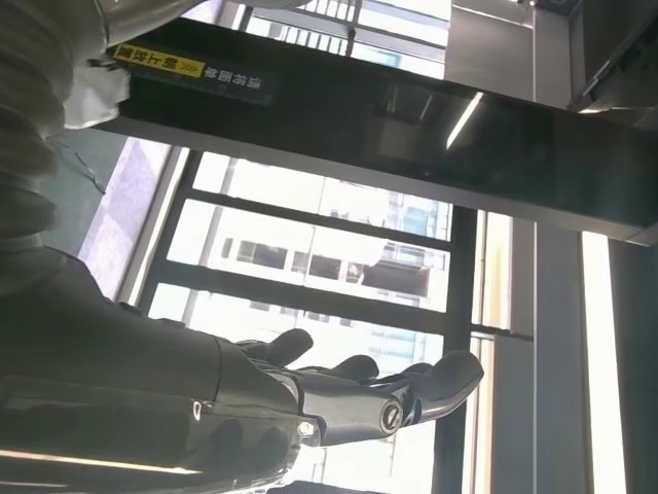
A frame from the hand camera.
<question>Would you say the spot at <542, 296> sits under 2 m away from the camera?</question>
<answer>no</answer>
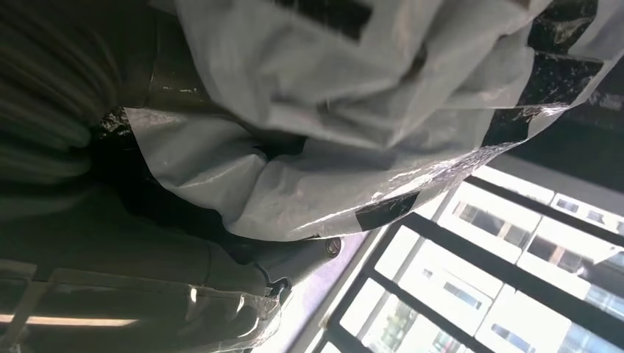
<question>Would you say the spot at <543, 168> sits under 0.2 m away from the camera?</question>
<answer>no</answer>
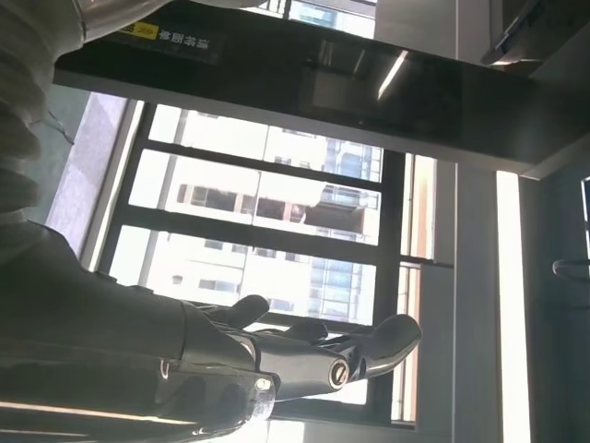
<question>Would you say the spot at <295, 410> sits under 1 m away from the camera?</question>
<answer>no</answer>
